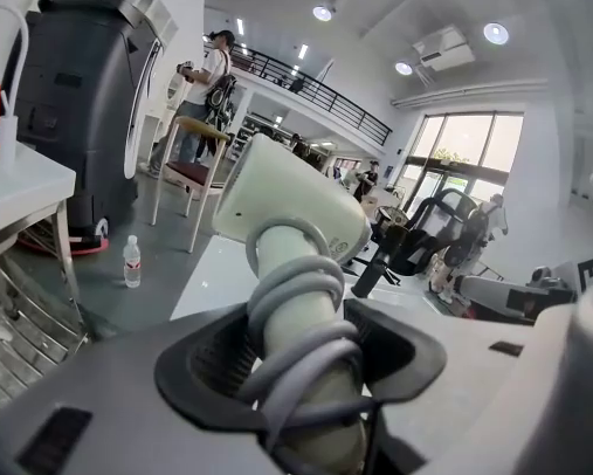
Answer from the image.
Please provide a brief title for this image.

Hair dryer in a bright, high-ceilinged hall

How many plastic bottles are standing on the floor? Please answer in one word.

One

Who's farther from the camera here, point column 412, row 137 or point column 445, row 150? Reply in plain English.

It's point column 412, row 137.

Which is farther away in this picture, point column 409, row 240 or point column 289, row 73? Reply in plain English.

point column 289, row 73

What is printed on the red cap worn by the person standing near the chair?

The cap worn by that person is black or dark, not red.

What's the camera depth reading for point column 326, row 208? Reply in plain English.

I'd estimate 0.12 m.

I'd like the distance from the camera to the dryer at column 295, row 201. Reply in plain English.

Close to 0.11 m.

